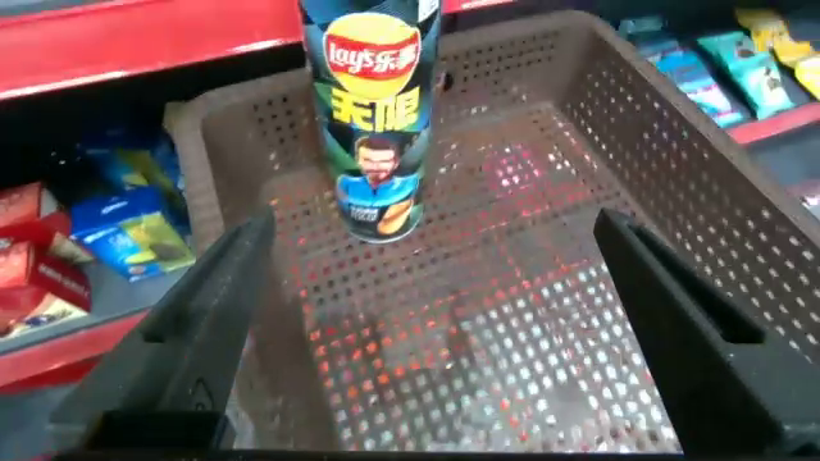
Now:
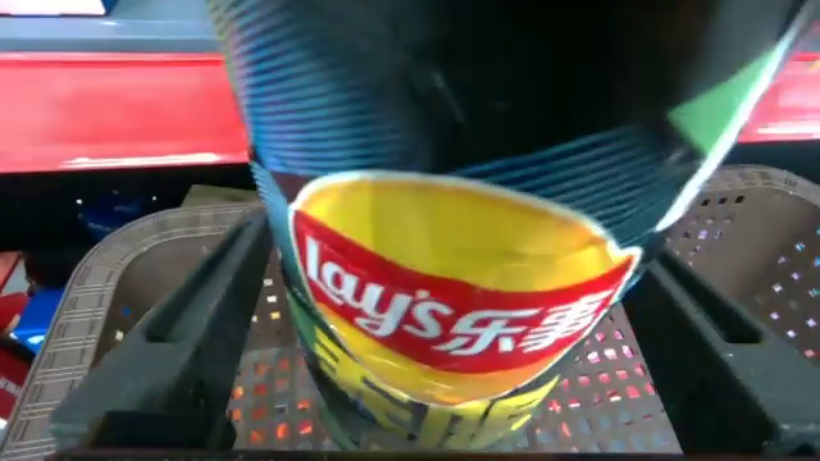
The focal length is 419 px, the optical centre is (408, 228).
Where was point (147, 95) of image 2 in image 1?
[188, 16]
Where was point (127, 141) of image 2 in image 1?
[181, 47]
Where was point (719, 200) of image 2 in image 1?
[543, 35]
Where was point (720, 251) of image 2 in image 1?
[550, 70]
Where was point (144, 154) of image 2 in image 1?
[193, 54]
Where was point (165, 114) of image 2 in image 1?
[201, 27]
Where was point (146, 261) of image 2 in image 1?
[209, 120]
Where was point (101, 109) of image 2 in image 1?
[162, 29]
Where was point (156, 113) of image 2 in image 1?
[196, 27]
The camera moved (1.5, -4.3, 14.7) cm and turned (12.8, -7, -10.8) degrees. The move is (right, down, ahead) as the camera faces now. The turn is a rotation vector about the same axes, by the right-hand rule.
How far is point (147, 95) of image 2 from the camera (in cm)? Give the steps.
Match in image 1: (188, 16)
Lens distortion: small
Corrected for the turn = (188, 16) rotated by (-12.8, 7, 10.8) degrees = (294, 102)
Disparity in x = 294 - 147 = 147 px
Pixels from centre = 294 - 408 = -114 px
Depth = (focal length · move right - pixels from centre · move ahead) / disparity = (419 · 1.5 - (-114) · 14.7) / 147 = (628.5 - (-1675.8)) / 147 = 2304.3 / 147 = 15.7 cm
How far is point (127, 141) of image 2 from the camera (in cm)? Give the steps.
Match in image 1: (181, 47)
Lens distortion: small
Corrected for the turn = (181, 47) rotated by (-12.8, 7, 10.8) degrees = (281, 126)
Disparity in x = 281 - 127 = 154 px
Pixels from centre = 281 - 408 = -127 px
Depth = (focal length · move right - pixels from centre · move ahead) / disparity = (419 · 1.5 - (-127) · 14.7) / 154 = (628.5 - (-1866.9)) / 154 = 2495.4 / 154 = 16.2 cm
